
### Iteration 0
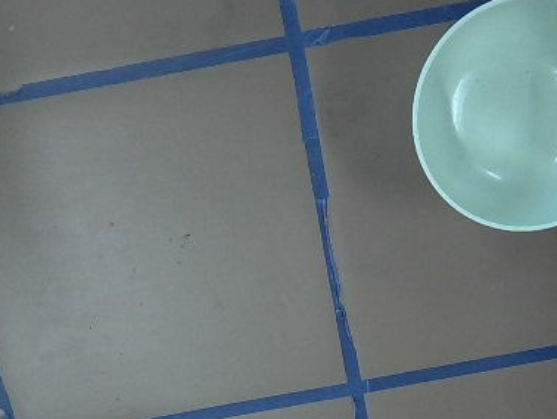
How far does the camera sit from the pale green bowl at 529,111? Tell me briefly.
Depth: 43.6 centimetres.

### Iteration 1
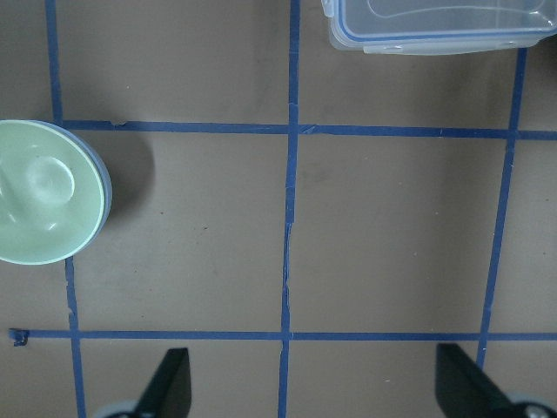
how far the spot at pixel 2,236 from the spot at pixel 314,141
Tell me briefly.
The distance is about 32.9 centimetres.
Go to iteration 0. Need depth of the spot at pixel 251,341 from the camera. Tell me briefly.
Approximately 48.0 centimetres.
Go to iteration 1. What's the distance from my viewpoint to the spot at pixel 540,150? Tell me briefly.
The depth is 44.2 centimetres.
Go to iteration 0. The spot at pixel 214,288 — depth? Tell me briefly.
Around 47.4 centimetres.
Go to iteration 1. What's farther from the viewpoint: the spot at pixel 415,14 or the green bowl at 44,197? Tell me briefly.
The green bowl at 44,197 sits farther back.
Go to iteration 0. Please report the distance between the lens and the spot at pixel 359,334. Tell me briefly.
47.5 centimetres or so.
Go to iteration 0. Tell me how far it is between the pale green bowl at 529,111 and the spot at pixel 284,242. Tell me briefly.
About 18.3 centimetres, straight-line.
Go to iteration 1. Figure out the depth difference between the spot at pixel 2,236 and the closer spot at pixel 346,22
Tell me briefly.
by 6.0 centimetres
